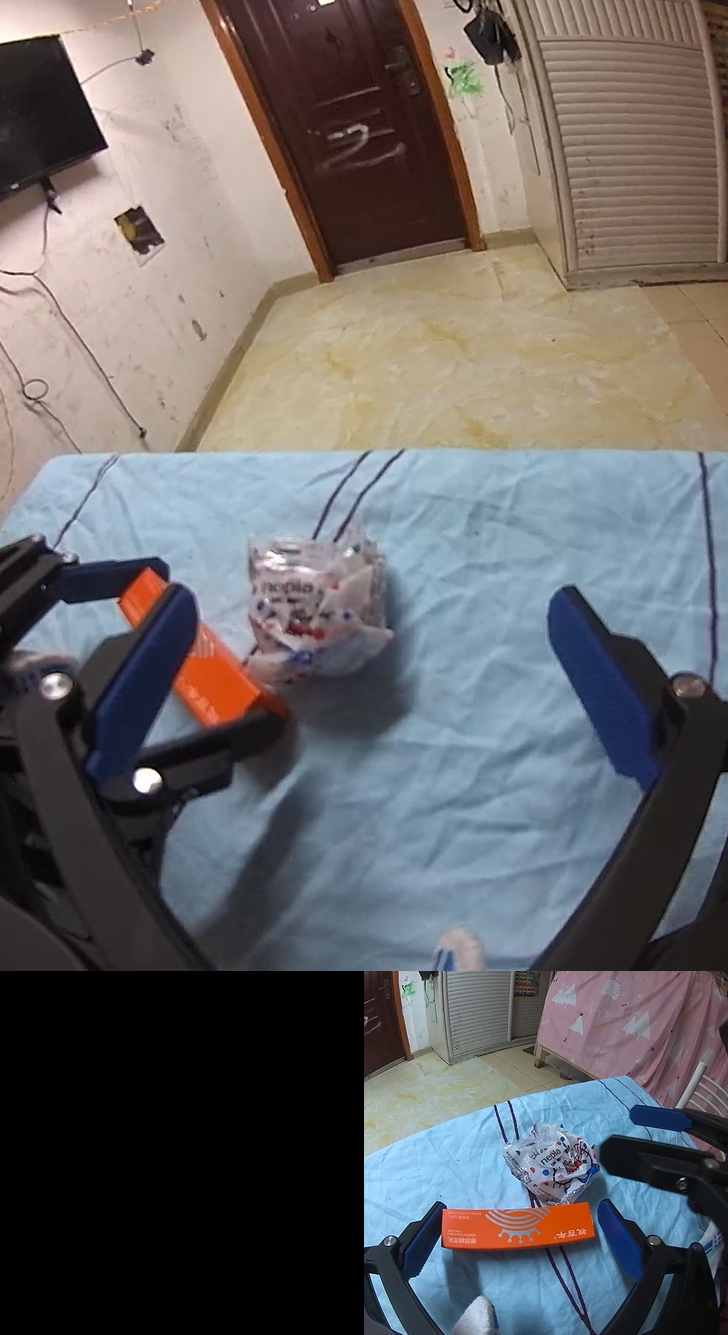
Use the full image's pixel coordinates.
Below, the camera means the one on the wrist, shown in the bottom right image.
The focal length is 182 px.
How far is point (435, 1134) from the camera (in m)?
0.155
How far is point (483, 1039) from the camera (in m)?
1.626
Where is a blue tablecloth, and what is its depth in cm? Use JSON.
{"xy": [408, 1175], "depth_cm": 13.0}
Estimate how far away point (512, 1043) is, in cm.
187.4
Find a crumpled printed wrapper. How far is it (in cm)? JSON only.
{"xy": [551, 1168], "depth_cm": 11.9}
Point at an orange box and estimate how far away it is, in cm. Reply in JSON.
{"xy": [517, 1228], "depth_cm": 9.6}
